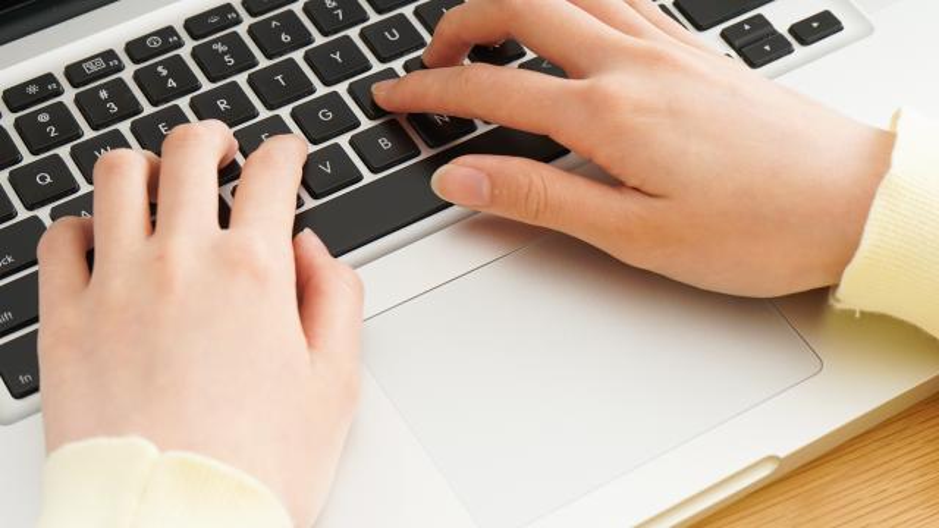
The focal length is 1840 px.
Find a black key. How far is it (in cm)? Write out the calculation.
Location: (408, 192)
Opposite edges: (297, 231), (543, 137)
Size in pixels = sqrt((543 - 297)^2 + (231 - 137)^2) = 263 px
Actual size: about 8.0 cm
Depth = focal length * actual size / size in pixels = 1840 * 8.0 / 263 = 56.0 cm
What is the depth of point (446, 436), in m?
0.520
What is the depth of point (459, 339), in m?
0.537
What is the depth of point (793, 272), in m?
0.532
